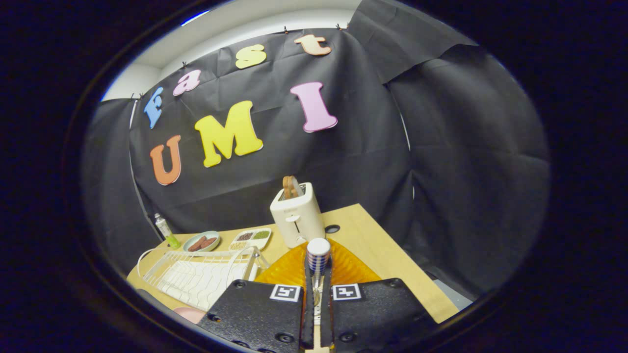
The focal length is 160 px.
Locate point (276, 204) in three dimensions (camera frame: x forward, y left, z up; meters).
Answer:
(0.410, 0.112, -0.072)

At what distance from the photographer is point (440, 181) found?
525mm

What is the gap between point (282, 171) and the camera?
69.2 cm

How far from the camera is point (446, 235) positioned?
1.682 feet

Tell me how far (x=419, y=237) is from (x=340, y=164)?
689mm

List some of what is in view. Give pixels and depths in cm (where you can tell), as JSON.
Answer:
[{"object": "spoon", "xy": [318, 255], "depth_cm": 8.6}, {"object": "small bottle", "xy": [166, 231]}, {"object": "wooden table", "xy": [373, 245], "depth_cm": 33.9}, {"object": "divided white tray", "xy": [251, 238], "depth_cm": 51.1}, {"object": "orange ribbed plate", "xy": [346, 267], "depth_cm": 8.9}, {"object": "white wire dish rack", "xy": [196, 277]}]

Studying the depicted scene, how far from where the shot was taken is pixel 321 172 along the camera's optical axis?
2.319ft

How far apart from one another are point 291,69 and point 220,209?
2.985ft

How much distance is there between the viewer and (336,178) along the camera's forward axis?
71.5cm

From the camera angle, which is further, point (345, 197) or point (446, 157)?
point (345, 197)

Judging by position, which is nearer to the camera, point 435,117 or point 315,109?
point 435,117

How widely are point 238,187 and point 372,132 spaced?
2.277 feet

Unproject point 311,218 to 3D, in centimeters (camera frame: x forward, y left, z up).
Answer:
(39.2, 1.8, -11.1)

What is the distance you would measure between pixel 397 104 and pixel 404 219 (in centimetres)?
70.4

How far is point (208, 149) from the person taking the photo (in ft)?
2.092

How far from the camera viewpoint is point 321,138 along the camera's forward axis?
2.233 feet

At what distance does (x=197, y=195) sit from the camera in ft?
2.171

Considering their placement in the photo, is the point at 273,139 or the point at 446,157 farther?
the point at 273,139
